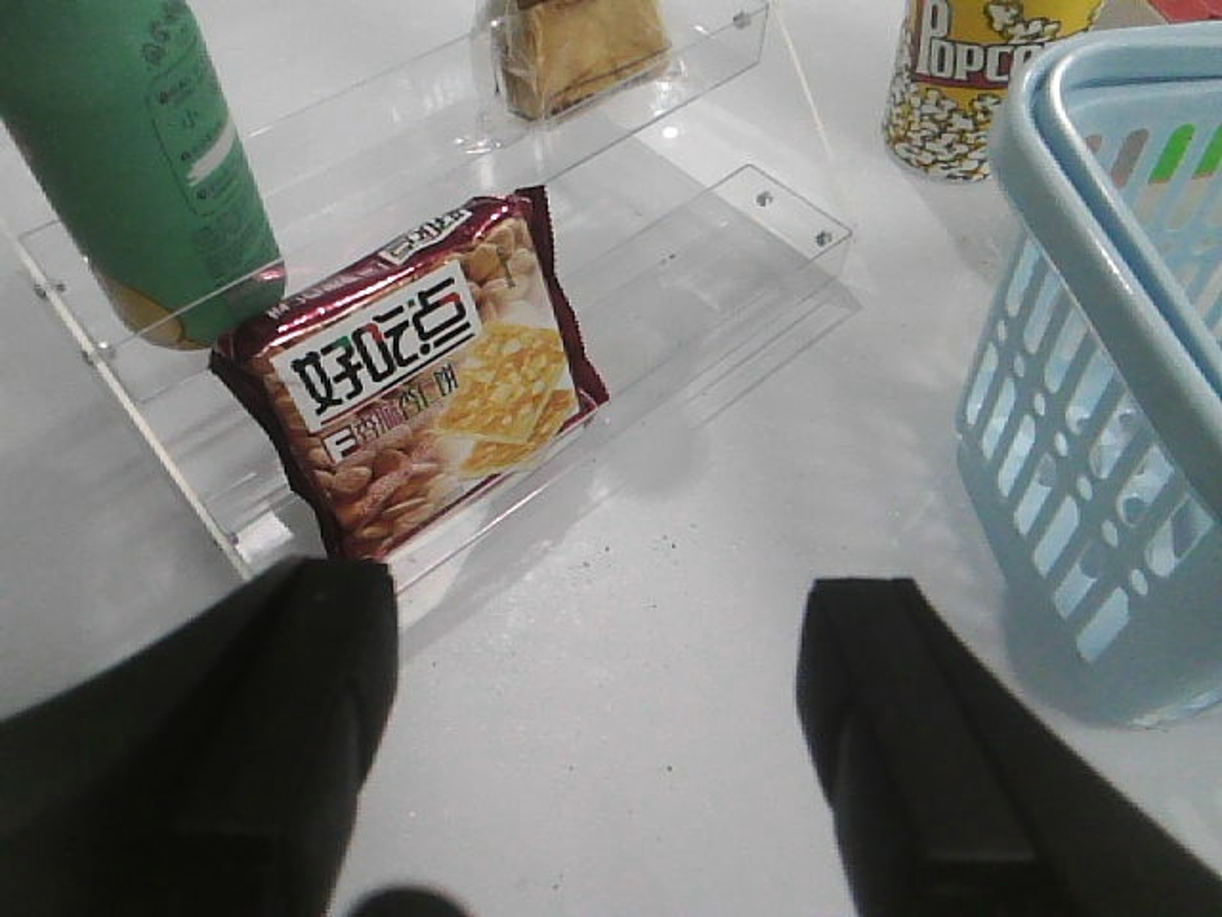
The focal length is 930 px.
Suppose the lens is sharp at the distance of the yellow cup at (961, 52). Is the green bottle at (111, 104) blurry from being behind the focus or in front of the focus?
=> in front of the focus
If a second camera were placed far out along the first camera's view direction, facing back at it, which object would it see as closer, the green bottle at (111, 104) or the yellow cup at (961, 52)?
=> the yellow cup
Suppose the robot picks up the green bottle at (111, 104), then the yellow cup at (961, 52). Which way does its hand move between the picks, left or right?
=> right
If someone viewed this photo upside down, would the snack packet at (417, 377) look lower than the yellow cup at (961, 52) to them?
=> no
To check whether a tray fits between them, you run a ruler from the snack packet at (417, 377) toward the yellow cup at (961, 52). Which way in the picture does it point, right or left?
=> right
For the shortest reach from an image edge to the basket at (1093, 396), should the arm enter from the left or right edge?
=> right
